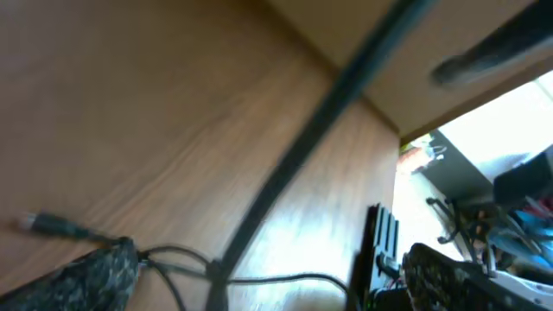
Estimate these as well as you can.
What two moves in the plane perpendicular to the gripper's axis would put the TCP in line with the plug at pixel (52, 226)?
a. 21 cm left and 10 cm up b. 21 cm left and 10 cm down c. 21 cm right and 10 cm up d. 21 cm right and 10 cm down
b.
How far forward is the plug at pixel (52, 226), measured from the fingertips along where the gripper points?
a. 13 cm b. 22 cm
a.
